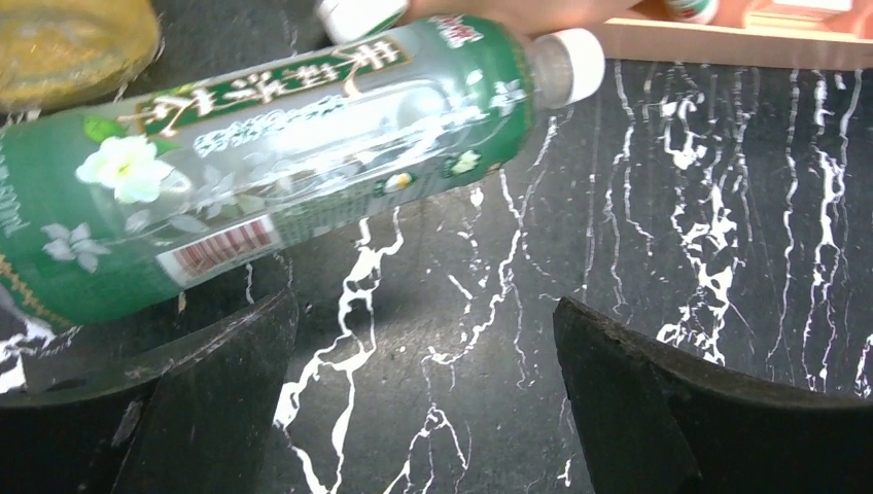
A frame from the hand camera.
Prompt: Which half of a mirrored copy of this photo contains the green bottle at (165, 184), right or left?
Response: Right

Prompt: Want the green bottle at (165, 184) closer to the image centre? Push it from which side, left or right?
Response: Left

